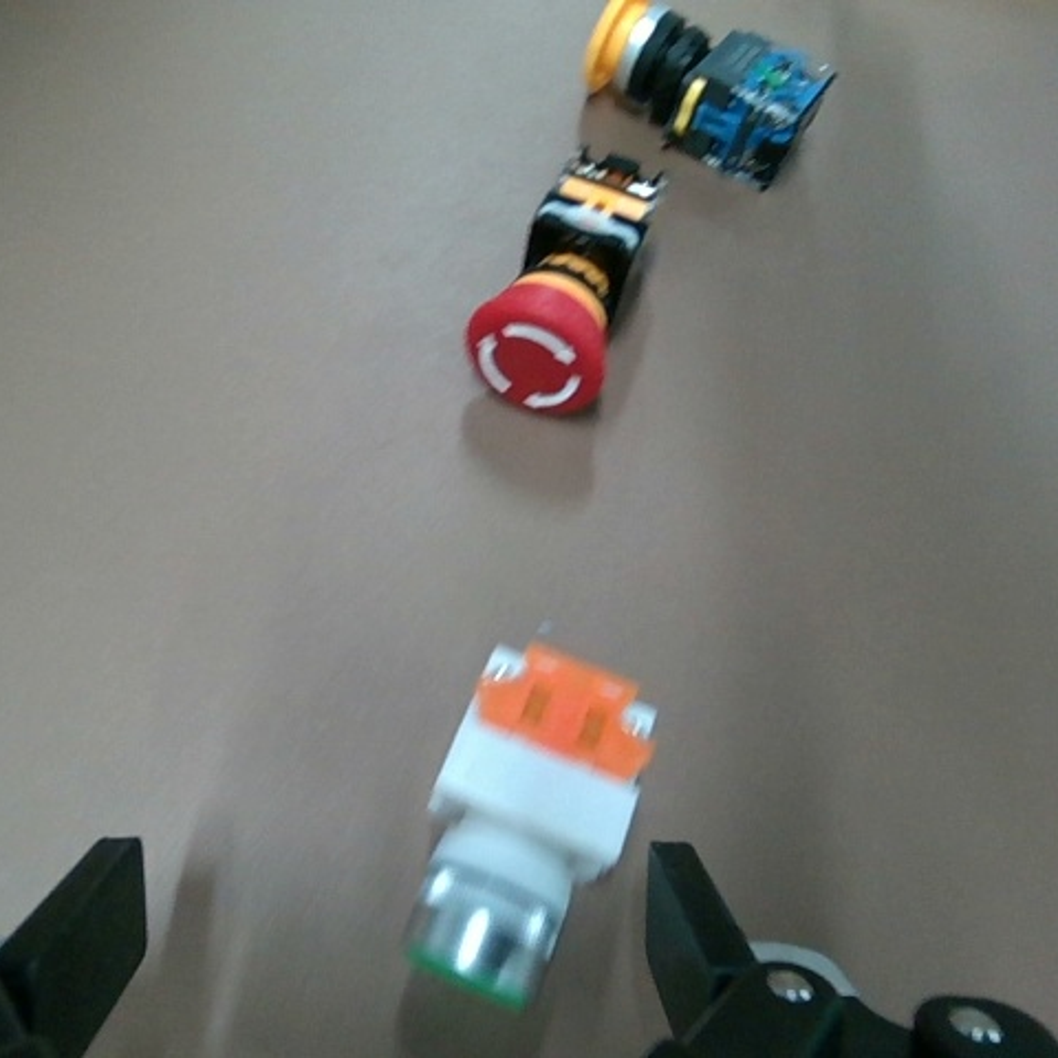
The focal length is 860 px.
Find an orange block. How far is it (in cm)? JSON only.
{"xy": [565, 704], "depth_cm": 17.6}
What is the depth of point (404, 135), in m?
0.300
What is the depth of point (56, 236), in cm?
26.3
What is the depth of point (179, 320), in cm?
25.0
